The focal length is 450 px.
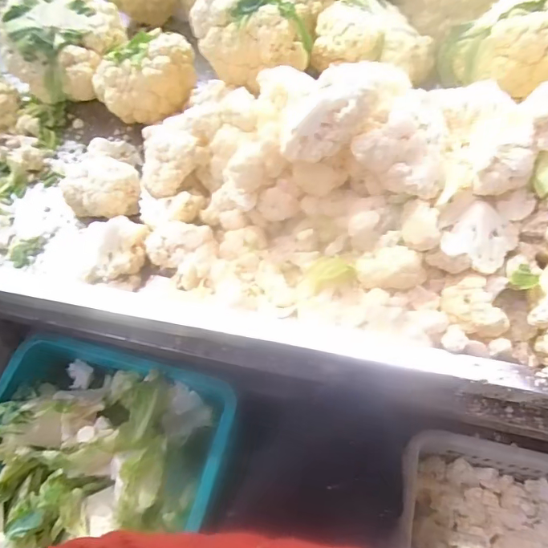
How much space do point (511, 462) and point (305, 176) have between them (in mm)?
477

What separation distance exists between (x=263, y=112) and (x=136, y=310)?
0.947 ft

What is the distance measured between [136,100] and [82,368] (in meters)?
0.422

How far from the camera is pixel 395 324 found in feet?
1.613

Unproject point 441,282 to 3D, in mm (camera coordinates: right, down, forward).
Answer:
(183, 11, 501)

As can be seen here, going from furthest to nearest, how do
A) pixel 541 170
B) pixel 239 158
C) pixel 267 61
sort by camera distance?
pixel 267 61, pixel 239 158, pixel 541 170

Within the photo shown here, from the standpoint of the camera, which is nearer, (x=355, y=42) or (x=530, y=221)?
(x=530, y=221)

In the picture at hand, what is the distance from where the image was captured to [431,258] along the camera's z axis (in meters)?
0.491

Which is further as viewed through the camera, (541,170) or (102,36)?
(102,36)

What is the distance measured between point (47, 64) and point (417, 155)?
606 millimetres

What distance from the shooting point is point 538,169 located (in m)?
0.470

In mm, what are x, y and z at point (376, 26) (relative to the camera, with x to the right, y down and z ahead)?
(142, -344, 661)

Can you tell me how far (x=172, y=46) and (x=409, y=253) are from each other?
487 millimetres

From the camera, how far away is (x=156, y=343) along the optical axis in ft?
1.803

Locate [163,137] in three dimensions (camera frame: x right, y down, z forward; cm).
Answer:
(-15.6, -19.0, 63.8)

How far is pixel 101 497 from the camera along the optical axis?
22.93 inches

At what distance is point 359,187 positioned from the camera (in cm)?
55.1

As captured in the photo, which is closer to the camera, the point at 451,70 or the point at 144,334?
the point at 144,334

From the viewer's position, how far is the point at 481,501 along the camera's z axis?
2.013 ft

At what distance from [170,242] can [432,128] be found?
326 millimetres

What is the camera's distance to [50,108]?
2.633 ft

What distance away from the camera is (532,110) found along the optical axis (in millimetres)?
450

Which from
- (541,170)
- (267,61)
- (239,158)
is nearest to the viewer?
(541,170)
